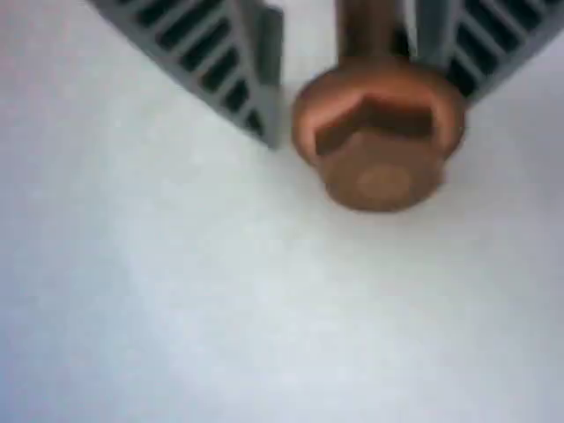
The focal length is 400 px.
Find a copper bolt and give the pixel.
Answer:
(379, 142)

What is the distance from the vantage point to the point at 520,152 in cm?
11.5

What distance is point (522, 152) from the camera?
11.5 centimetres
